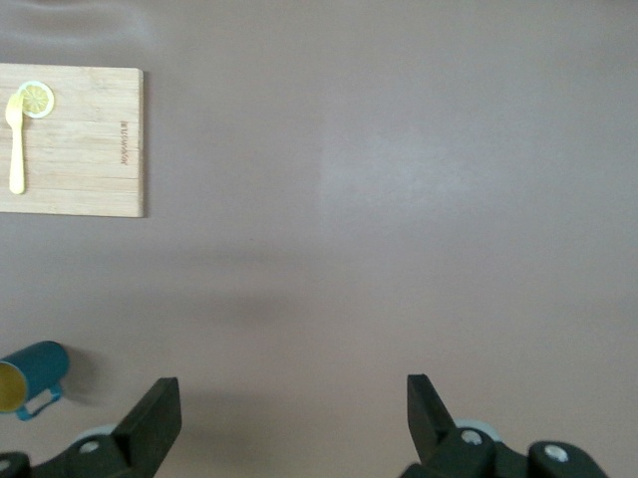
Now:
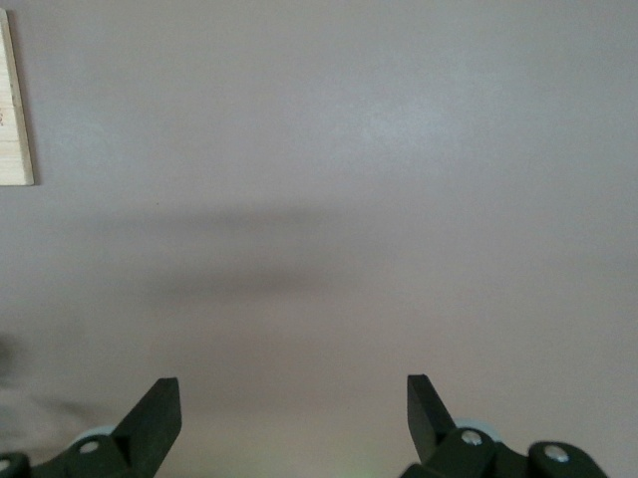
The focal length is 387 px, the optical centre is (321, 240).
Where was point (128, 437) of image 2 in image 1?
on the gripper
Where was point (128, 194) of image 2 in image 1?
[226, 230]
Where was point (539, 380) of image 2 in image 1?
[592, 420]
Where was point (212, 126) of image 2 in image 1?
[308, 175]
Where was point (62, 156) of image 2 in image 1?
[171, 193]
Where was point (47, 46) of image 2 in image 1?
[172, 101]
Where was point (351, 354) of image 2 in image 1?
hidden
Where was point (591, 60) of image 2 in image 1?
[637, 135]
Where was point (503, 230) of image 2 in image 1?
[560, 277]
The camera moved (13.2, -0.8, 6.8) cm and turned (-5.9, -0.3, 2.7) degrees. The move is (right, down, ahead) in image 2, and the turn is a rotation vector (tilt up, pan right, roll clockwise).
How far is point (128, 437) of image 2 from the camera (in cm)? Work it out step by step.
In image 1: it moves with the camera, so can't triangulate
Depth ≈ 11.3 cm
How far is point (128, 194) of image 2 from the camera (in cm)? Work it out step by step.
In image 1: (226, 230)
Lens distortion: small
Corrected for the turn = (226, 230) rotated by (5.9, 0.3, -2.7) degrees = (226, 194)
Shift in x = 226 - 128 = 98 px
Pixels from centre = 226 - 321 = -95 px
Depth = (focal length × move right - pixels from centre × move ahead) / shift = (387 × 13.2 - (-95) × 6.8) / 98 = (5108.4 - (-646)) / 98 = 5754.4 / 98 = 58.7 cm
